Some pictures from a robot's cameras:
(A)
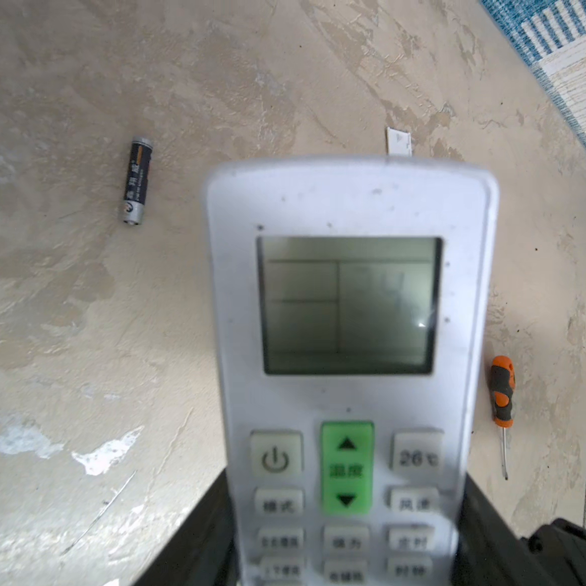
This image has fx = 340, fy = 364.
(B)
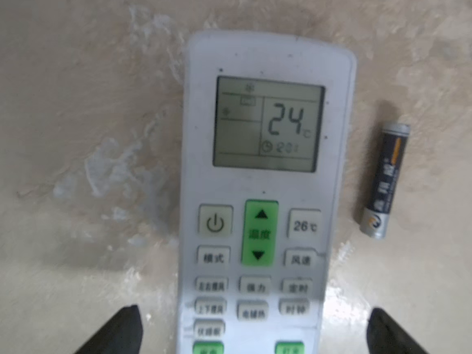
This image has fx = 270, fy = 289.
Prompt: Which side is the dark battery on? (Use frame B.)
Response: right

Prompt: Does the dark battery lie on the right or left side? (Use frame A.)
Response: left

